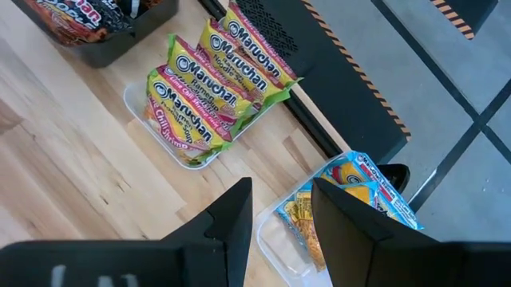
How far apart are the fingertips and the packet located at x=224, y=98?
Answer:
24.1 cm
